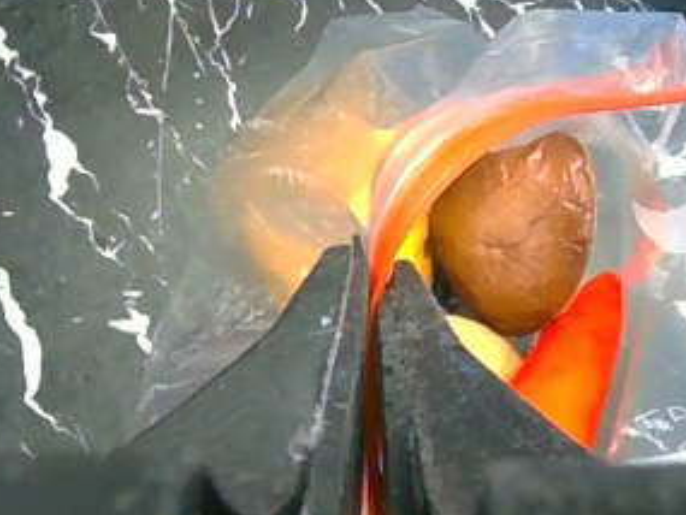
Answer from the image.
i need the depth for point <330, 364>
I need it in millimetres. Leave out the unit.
100
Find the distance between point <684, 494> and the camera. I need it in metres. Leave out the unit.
0.034
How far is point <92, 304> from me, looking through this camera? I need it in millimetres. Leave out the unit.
377
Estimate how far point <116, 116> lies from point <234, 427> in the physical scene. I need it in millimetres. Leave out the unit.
326
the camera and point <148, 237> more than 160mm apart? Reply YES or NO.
YES
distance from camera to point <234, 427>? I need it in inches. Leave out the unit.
3.5
